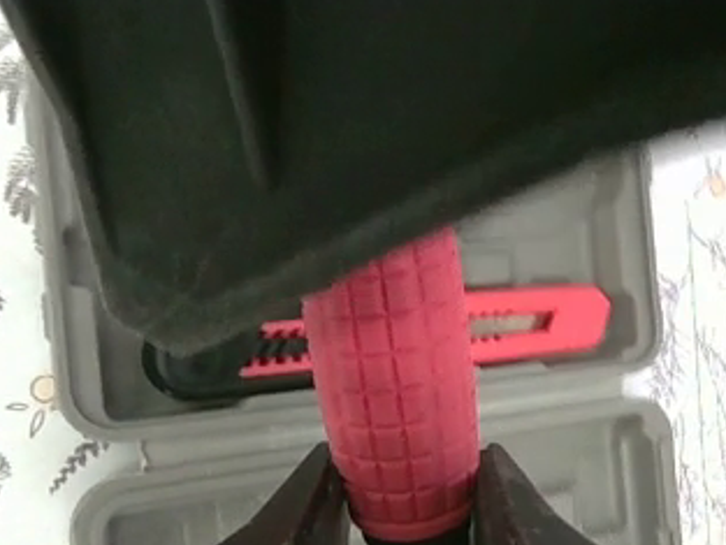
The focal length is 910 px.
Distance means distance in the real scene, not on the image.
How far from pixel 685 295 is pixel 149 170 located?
302mm

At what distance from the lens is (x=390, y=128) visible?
0.07 meters

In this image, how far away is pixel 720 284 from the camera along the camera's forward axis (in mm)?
362

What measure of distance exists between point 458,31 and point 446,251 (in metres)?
0.06

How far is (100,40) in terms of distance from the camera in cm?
8.5

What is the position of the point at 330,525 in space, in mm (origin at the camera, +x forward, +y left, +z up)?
(115, 4, -33)

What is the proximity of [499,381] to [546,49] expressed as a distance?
0.773 ft

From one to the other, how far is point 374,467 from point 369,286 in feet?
0.08

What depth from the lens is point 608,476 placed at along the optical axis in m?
0.32

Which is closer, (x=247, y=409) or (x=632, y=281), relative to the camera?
(x=247, y=409)

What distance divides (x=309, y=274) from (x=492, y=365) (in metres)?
0.22

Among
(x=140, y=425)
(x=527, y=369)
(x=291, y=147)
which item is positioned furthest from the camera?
(x=527, y=369)

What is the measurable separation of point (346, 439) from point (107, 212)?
1.75 inches

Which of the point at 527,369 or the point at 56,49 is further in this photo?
the point at 527,369

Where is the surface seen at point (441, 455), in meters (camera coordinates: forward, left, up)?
(0.120, -0.011, -0.025)

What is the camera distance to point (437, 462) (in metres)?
0.12

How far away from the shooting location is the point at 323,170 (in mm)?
76

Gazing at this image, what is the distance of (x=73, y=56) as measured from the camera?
3.43 inches

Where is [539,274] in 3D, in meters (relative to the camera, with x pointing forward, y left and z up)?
(0.317, -0.062, -0.001)

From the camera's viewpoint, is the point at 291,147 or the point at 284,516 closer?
the point at 291,147

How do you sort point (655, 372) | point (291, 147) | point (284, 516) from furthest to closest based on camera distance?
point (655, 372) > point (284, 516) > point (291, 147)

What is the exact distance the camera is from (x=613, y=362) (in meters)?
0.31

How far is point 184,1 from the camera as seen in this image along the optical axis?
0.08 meters
